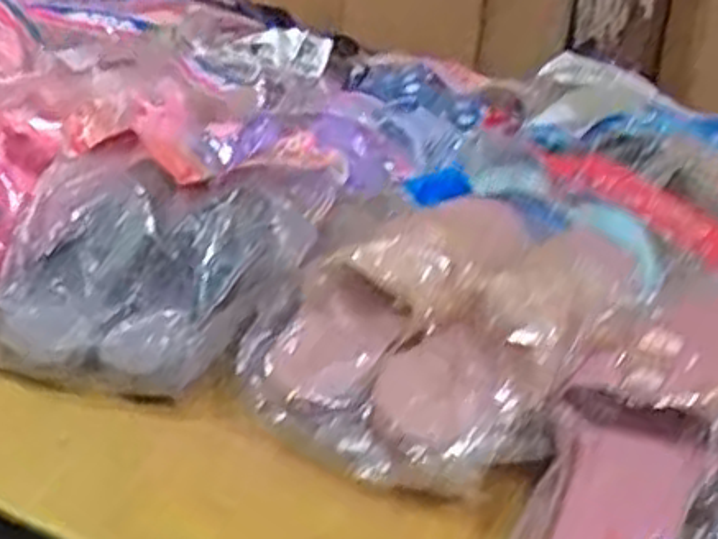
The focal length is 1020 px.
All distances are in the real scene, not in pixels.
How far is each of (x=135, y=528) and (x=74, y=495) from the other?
0.136ft

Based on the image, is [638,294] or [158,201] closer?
[638,294]

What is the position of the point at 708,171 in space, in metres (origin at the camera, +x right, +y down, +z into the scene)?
(0.288, -0.080, 0.841)

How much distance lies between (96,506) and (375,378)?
6.95 inches

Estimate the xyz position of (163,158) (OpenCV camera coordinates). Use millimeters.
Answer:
(-141, -80, 735)

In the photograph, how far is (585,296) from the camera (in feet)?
2.129

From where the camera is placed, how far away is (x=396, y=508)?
23.84 inches

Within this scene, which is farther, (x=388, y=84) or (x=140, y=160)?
(x=388, y=84)

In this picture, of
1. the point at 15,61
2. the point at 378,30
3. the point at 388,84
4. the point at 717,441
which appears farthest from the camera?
the point at 378,30

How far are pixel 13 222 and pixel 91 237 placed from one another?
0.189 feet

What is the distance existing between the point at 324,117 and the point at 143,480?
356 millimetres

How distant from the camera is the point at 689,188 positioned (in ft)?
2.791

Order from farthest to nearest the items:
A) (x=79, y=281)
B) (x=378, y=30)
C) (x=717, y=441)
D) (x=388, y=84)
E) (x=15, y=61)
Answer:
(x=378, y=30) → (x=388, y=84) → (x=15, y=61) → (x=79, y=281) → (x=717, y=441)

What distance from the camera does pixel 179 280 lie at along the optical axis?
0.670 metres

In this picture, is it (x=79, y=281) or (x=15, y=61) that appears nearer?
(x=79, y=281)

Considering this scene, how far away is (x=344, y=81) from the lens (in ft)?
3.236

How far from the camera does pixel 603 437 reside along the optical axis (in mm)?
568

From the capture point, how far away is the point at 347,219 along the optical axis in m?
0.706

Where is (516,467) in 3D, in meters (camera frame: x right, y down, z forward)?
(0.093, 0.117, 0.604)

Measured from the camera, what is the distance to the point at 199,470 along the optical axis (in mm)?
618

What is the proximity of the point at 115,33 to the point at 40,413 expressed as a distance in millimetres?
543

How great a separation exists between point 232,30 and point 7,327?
1.739 feet

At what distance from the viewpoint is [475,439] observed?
1.863 feet
